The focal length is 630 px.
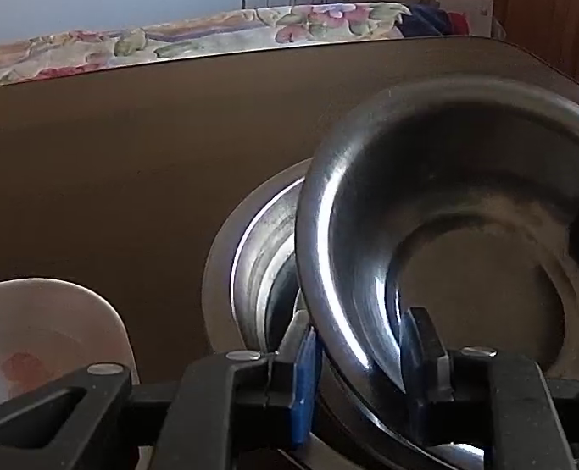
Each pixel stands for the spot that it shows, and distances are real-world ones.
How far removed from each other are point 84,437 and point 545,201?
16.9 centimetres

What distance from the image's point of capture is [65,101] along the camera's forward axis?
16.14 inches

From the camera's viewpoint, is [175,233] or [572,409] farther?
[175,233]

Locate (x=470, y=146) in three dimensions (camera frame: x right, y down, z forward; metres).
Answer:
(0.057, -0.028, 0.195)

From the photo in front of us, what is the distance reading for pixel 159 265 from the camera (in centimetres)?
27.4

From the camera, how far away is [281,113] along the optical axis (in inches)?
15.55

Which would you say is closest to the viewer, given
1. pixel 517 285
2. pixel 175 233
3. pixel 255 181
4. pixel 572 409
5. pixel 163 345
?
pixel 572 409

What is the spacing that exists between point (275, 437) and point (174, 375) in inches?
5.03

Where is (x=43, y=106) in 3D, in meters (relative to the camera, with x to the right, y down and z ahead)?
(-0.171, -0.085, 0.406)

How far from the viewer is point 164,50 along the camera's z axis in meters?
1.254

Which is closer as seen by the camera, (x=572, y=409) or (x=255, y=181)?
(x=572, y=409)

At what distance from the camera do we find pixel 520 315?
0.192 m

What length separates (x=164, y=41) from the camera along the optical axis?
50.37 inches

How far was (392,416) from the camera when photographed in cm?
12.4

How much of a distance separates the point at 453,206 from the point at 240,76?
0.280 meters

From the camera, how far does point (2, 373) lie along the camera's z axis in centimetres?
20.9

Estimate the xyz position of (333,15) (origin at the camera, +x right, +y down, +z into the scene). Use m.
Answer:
(0.095, -0.503, 1.392)

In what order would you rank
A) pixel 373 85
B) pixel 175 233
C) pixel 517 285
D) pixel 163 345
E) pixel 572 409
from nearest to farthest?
pixel 572 409 → pixel 517 285 → pixel 163 345 → pixel 175 233 → pixel 373 85

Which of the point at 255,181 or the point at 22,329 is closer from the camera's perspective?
the point at 22,329

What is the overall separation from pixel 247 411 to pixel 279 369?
11 mm

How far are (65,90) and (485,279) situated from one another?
342mm

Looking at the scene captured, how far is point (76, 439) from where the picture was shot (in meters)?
0.079

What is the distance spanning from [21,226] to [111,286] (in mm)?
71
